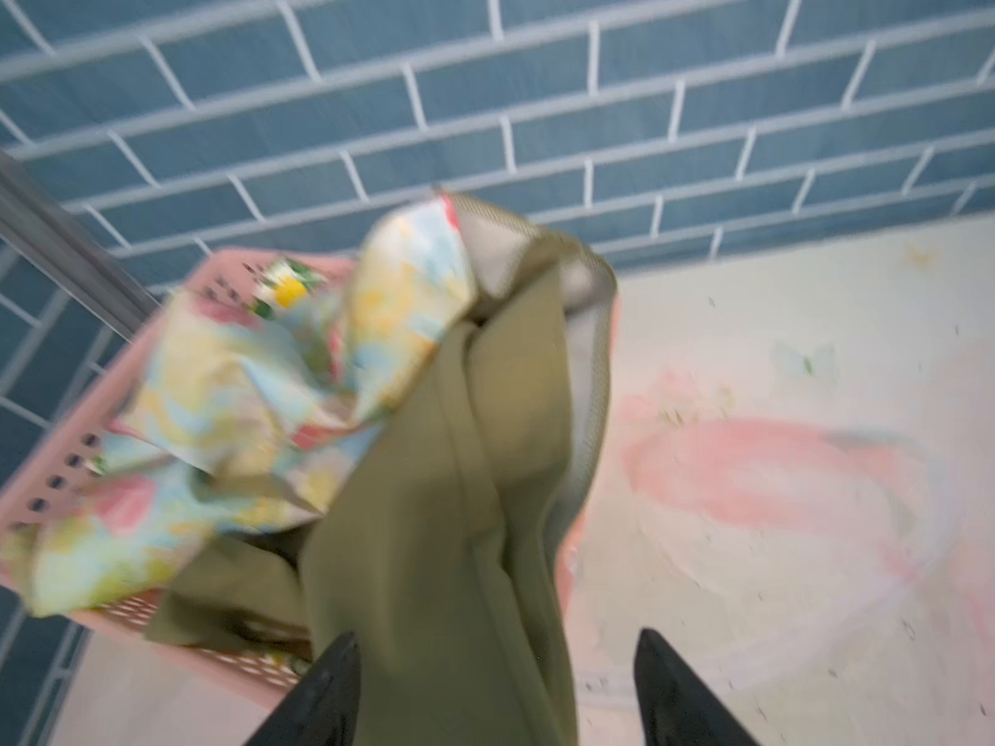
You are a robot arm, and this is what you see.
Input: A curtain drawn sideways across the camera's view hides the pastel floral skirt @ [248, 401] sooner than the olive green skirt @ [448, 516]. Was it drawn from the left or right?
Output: left
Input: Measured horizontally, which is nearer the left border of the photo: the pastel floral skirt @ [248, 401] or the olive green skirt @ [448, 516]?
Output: the pastel floral skirt
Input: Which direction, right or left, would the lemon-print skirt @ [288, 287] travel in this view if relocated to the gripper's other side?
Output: right
